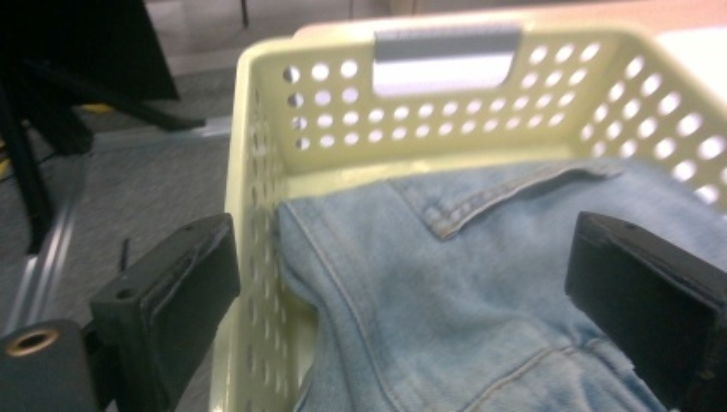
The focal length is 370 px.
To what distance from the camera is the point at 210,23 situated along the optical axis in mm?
1479

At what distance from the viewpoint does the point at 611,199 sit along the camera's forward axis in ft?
0.507

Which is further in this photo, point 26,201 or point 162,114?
point 162,114

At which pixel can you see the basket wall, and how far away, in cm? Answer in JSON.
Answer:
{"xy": [258, 172], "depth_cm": 15.8}

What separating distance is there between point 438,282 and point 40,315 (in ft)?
3.470

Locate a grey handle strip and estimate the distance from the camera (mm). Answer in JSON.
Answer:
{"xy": [446, 45], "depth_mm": 192}

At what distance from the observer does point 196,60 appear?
4.420 feet

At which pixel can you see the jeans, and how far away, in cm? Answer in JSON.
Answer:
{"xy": [463, 282], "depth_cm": 14.6}

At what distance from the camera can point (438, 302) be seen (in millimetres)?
143

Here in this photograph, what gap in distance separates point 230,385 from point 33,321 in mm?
1043

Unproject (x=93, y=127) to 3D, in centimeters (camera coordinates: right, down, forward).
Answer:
(-84.9, -24.5, 115.9)

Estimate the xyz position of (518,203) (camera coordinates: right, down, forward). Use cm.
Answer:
(6.6, -0.1, 15.9)

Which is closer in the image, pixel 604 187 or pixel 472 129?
pixel 604 187

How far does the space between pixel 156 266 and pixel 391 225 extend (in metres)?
0.100

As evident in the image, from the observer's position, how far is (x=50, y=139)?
1.049 meters

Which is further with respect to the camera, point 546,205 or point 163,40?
point 163,40

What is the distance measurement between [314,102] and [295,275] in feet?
0.331

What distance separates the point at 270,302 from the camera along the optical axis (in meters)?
0.146

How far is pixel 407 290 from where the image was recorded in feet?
0.476

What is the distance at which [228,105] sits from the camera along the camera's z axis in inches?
48.07
